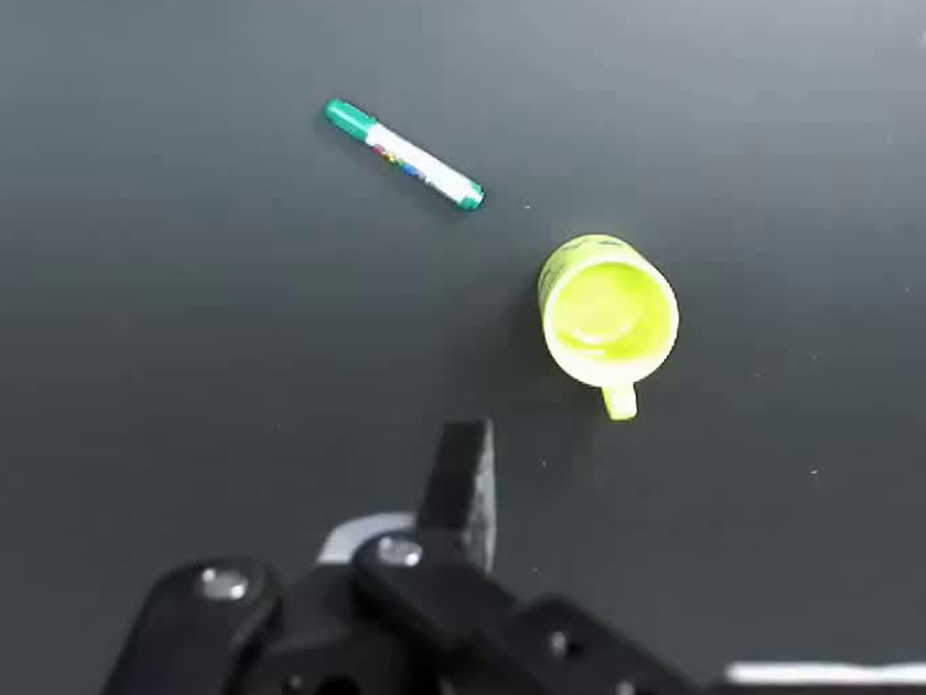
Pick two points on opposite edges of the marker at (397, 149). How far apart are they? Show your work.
Actual size ≈ 12.1 cm
Edges: (327, 105), (482, 204)
Size in pixels = sqrt((482 - 327)^2 + (204 - 105)^2) = 184 px
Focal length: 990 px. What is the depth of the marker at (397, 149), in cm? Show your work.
Depth = focal length * actual size / size in pixels = 990 * 12.1 / 184 = 65.1 cm
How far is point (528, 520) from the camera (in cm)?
76.0
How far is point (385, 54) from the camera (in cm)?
66.1
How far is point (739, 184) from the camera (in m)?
0.708
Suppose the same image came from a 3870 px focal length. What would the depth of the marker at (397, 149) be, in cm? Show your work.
Depth = focal length * actual size / size in pixels = 3870 * 12.1 / 184 = 254.5 cm
